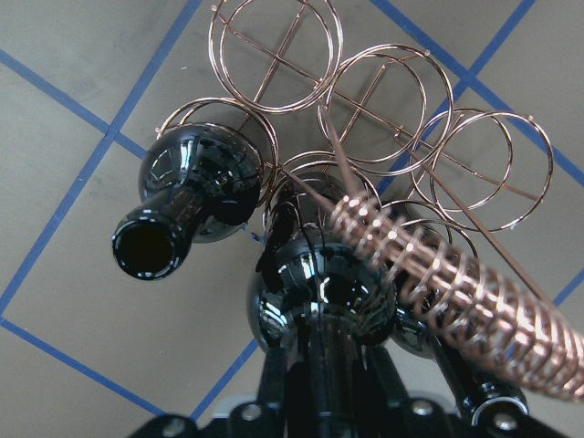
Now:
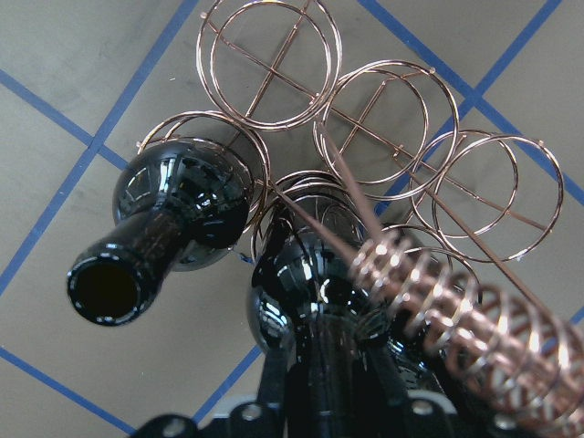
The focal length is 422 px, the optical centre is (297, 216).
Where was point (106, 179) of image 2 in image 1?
[122, 165]
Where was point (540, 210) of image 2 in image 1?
[533, 183]
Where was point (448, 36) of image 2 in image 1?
[444, 19]
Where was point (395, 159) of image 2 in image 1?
[396, 139]
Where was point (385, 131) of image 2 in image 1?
[385, 113]
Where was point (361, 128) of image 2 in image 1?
[363, 110]
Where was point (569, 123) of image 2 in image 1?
[561, 101]
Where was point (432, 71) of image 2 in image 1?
[427, 53]
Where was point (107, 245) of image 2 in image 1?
[143, 211]
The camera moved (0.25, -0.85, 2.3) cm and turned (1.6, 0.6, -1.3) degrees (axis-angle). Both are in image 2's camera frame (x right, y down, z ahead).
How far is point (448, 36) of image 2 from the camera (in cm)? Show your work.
In image 1: (444, 19)
Lens distortion: small
Without the rotation = (444, 19) rotated by (-1.6, -0.6, 1.3) degrees = (442, 37)
Parallax in x = 442 - 448 = -6 px, too small to triangulate
Depth by eye: about 35.6 cm
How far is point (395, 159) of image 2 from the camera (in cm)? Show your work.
In image 1: (396, 139)
Lens distortion: small
Without the rotation = (396, 139) rotated by (-1.6, -0.6, 1.3) degrees = (392, 153)
Parallax in y = 153 - 159 = -6 px, too small to triangulate
Depth by eye: about 37.9 cm
